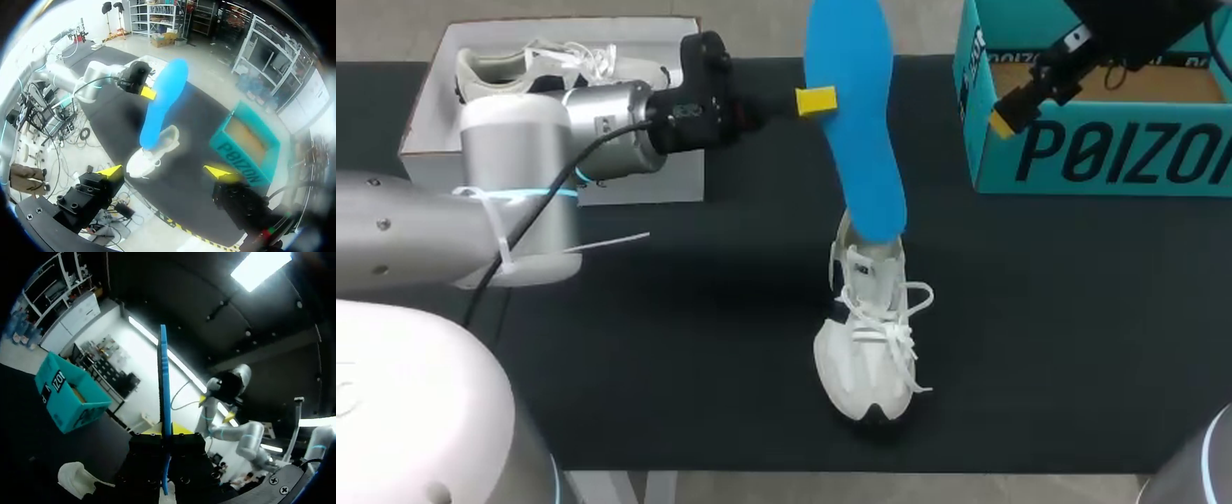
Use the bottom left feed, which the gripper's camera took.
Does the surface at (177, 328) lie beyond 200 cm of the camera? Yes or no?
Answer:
yes
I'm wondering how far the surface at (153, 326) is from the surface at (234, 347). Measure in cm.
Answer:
approx 236.7 cm
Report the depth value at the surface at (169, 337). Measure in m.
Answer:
The depth is 3.179 m.
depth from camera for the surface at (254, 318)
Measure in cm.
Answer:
It's about 132.5 cm away.
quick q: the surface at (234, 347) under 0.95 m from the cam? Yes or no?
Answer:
no
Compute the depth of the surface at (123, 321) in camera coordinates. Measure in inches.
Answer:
Estimated at 129.2 in.
